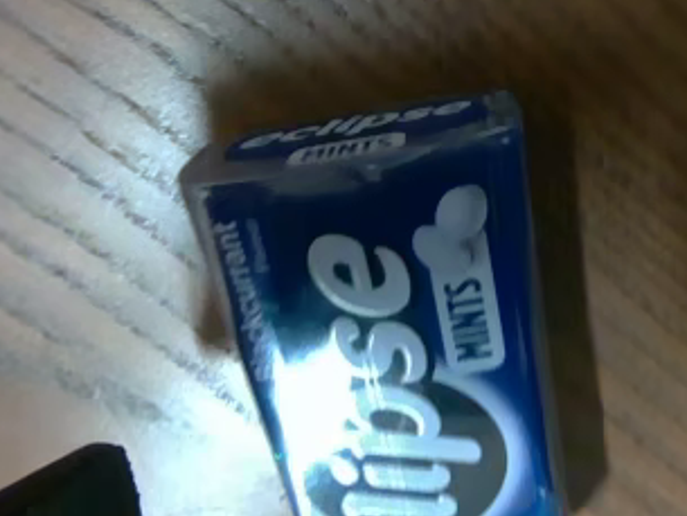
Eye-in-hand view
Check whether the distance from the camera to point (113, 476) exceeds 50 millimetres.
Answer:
Yes.
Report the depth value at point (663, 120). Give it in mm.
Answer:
93 millimetres.
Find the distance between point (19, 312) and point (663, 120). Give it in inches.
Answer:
3.9 inches.
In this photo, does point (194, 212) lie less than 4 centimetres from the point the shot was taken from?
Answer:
No.
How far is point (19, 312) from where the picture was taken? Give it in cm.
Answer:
12.0 centimetres.
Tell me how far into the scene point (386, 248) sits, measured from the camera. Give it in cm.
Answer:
8.2 centimetres.
